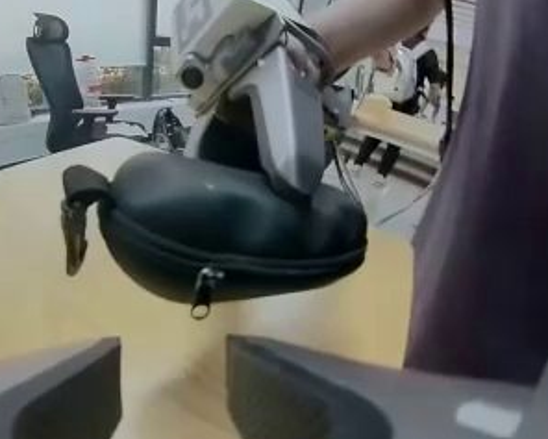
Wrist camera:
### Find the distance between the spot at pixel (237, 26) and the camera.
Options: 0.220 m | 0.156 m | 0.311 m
0.156 m

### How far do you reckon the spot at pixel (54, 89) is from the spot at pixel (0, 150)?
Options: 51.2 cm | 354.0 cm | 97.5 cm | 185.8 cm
97.5 cm

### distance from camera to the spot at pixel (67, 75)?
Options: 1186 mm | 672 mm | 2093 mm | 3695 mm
1186 mm

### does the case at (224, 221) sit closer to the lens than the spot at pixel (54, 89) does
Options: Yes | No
Yes

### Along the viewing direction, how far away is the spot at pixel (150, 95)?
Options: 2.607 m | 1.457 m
2.607 m

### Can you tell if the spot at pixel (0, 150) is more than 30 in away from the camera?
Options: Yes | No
Yes

